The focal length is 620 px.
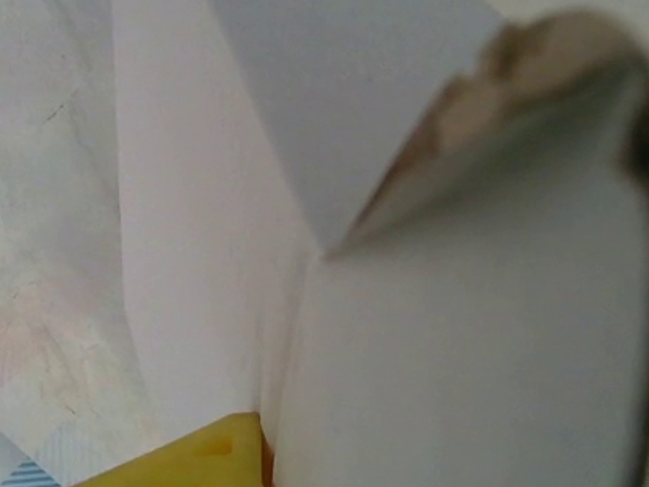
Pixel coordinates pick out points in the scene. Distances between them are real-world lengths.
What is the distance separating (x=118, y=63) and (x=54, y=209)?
0.116m

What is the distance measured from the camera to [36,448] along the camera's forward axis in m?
0.592

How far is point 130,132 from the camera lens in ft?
0.701

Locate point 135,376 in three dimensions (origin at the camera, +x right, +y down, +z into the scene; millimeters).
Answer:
(-110, 78, 354)

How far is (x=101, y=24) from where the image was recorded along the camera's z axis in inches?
7.83

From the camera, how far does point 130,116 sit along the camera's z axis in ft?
0.686

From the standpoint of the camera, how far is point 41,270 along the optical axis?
341mm

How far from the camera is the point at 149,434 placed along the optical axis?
39.8 centimetres

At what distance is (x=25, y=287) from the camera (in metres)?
0.367

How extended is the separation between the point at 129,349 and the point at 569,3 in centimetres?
28.5

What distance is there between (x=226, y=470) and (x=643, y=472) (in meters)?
0.164

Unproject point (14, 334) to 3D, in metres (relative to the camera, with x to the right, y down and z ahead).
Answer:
(-0.225, 0.066, 0.431)

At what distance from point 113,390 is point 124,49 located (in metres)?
0.260

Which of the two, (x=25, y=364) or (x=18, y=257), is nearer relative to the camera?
(x=18, y=257)

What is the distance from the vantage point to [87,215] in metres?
0.278

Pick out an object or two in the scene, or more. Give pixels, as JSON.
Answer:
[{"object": "box", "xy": [245, 25]}]
